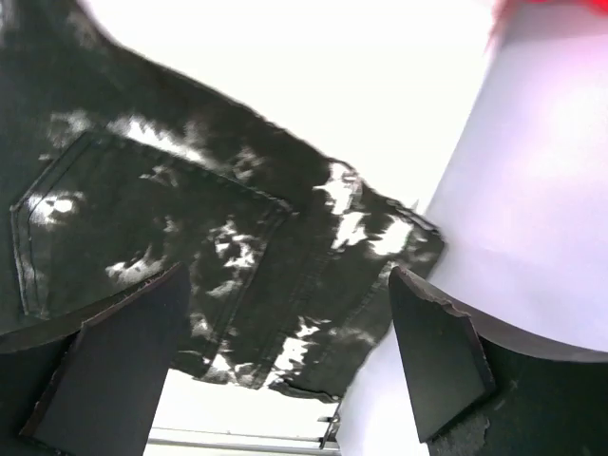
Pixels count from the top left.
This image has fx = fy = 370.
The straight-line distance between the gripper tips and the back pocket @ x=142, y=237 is 5.5 inches.
